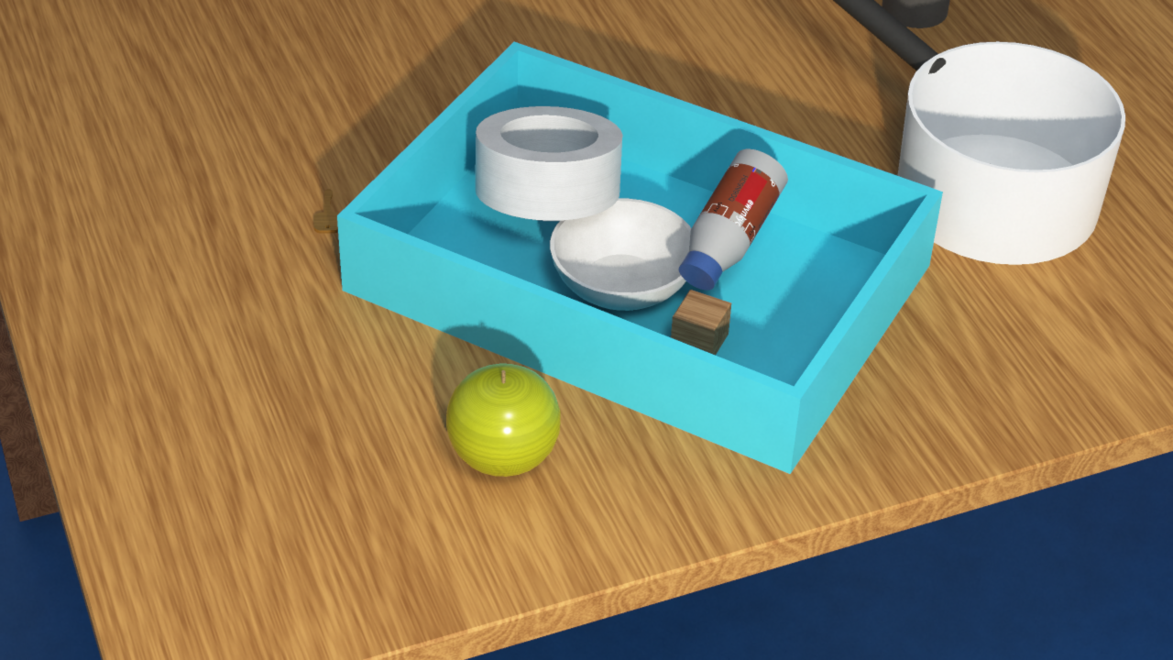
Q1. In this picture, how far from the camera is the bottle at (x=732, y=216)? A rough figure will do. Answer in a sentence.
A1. The bottle at (x=732, y=216) lies at roughly 157 centimeters from the camera.

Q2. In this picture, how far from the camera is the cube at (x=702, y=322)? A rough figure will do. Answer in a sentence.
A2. The cube at (x=702, y=322) lies at roughly 155 centimeters from the camera.

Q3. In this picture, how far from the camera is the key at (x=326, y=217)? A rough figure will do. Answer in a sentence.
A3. The key at (x=326, y=217) lies at roughly 168 centimeters from the camera.

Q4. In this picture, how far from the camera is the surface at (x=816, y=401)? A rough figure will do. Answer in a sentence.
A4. The surface at (x=816, y=401) lies at roughly 149 centimeters from the camera.

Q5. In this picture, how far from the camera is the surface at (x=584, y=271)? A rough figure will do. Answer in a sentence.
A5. The surface at (x=584, y=271) lies at roughly 163 centimeters from the camera.

